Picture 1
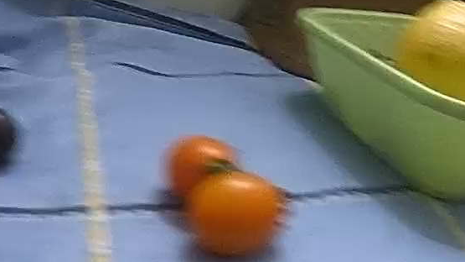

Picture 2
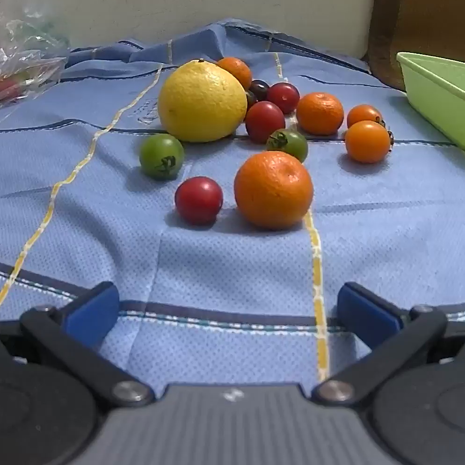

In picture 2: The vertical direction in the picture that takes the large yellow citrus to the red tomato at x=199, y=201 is down.
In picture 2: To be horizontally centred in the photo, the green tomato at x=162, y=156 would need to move right.
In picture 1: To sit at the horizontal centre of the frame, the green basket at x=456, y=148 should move left.
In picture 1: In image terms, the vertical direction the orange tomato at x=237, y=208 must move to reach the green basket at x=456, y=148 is up.
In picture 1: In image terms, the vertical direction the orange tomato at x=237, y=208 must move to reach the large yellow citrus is up.
